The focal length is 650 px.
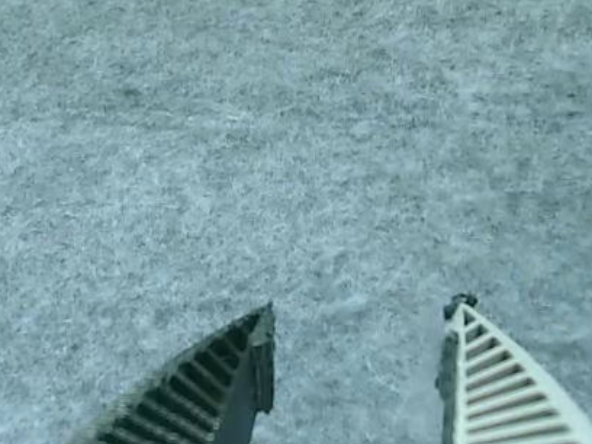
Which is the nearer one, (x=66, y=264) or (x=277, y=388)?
(x=277, y=388)

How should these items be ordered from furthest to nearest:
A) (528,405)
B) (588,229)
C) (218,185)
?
(218,185) → (588,229) → (528,405)

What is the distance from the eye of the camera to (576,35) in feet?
0.630

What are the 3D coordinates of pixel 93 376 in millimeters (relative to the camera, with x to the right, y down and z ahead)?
(-56, 42, 180)

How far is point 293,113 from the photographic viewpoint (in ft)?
0.664

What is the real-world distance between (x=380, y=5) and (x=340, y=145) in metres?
0.054

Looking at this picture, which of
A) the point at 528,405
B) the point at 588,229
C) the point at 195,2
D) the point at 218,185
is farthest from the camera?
the point at 195,2

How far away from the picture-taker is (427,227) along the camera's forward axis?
177mm

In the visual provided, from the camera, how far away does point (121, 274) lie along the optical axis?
0.629ft

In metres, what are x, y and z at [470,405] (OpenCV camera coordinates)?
(0.024, 0.026, 0.092)

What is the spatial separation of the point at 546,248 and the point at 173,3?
152 mm

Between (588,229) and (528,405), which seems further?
(588,229)

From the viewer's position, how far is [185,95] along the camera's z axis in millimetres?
215

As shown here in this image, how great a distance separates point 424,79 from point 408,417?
0.324 feet

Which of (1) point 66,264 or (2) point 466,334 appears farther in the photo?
(1) point 66,264

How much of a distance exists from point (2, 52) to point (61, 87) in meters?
0.034

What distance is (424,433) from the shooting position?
0.156 meters

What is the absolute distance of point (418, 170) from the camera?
0.185 meters

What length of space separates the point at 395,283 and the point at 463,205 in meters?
0.029

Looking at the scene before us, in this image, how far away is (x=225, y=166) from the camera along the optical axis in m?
0.200

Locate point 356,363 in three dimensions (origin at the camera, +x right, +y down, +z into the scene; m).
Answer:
(0.015, 0.036, 0.166)

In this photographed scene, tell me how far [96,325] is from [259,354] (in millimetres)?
89

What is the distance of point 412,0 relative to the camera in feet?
0.692
